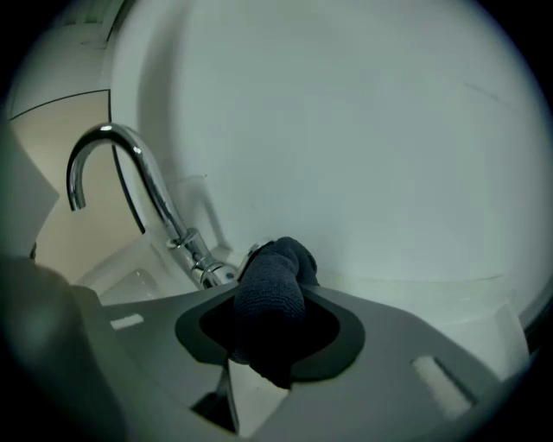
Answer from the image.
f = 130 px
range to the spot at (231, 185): 16 cm
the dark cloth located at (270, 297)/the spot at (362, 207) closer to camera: the dark cloth located at (270, 297)
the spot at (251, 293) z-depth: 7 cm
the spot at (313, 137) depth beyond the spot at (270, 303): 3 cm
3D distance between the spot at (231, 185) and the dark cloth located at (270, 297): 13 cm
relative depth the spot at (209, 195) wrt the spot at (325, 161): 8 cm
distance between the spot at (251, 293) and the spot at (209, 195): 16 cm
